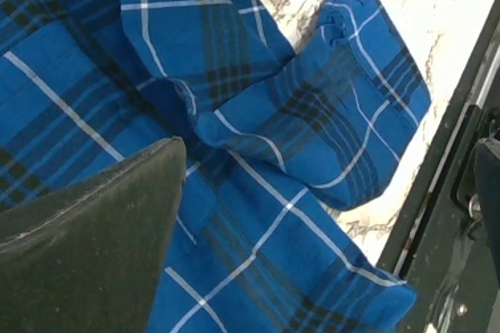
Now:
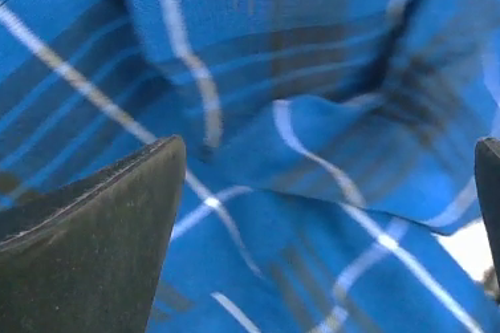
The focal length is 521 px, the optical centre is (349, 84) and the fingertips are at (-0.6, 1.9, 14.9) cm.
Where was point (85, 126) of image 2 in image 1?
[80, 147]
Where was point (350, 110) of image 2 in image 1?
[265, 110]
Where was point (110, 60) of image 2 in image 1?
[96, 106]
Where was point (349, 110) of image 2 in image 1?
[265, 109]
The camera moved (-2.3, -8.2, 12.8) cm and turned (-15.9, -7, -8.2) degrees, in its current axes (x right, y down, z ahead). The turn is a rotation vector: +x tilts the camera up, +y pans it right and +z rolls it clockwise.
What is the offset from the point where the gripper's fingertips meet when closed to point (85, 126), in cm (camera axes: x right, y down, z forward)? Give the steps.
Same point in image 1: (80, 147)
Lens distortion: small
Without the rotation = (80, 147) rotated by (15.9, 7, 8.2) degrees = (157, -31)
Parallax in y = -31 - 126 = -157 px
Pixels from centre = -31 - 84 = -115 px
Depth = (focal length * move down - pixels from centre * move ahead) / parallax = (521 * (-8.2) - (-115) * 12.8) / (-157) = (-4272.2 - (-1472)) / (-157) = -2800.2 / (-157) = 17.8 cm
Right of the camera = (x - centre x) * depth / focal length = (85 - 349) * 17.8 / 521 = -9.0 cm
Down from the camera = (y - centre y) * depth / focal length = (126 - 84) * 17.8 / 521 = 1.4 cm
From the fingertips = (right, down, depth) - fingertips = (-9.0, 1.4, 17.8) - (-0.6, 1.9, 14.9) = (-8.4, -0.5, 2.9) cm
Between the fingers? no
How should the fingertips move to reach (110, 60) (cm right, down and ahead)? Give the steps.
Same point in image 1: (96, 106)
Lens distortion: small
Without the rotation = (96, 106) rotated by (15.9, 7, 8.2) degrees = (173, -70)
Parallax in y = -70 - 60 = -130 px
Pixels from centre = -70 - 84 = -154 px
Depth = (focal length * move down - pixels from centre * move ahead) / parallax = (521 * (-8.2) - (-154) * 12.8) / (-130) = (-4272.2 - (-1971.2)) / (-130) = -2301 / (-130) = 17.7 cm
Right of the camera = (x - centre x) * depth / focal length = (110 - 349) * 17.7 / 521 = -8.1 cm
Down from the camera = (y - centre y) * depth / focal length = (60 - 84) * 17.7 / 521 = -0.8 cm
From the fingertips = (right, down, depth) - fingertips = (-8.1, -0.8, 17.7) - (-0.6, 1.9, 14.9) = (-7.5, -2.7, 2.8) cm
Between the fingers? no
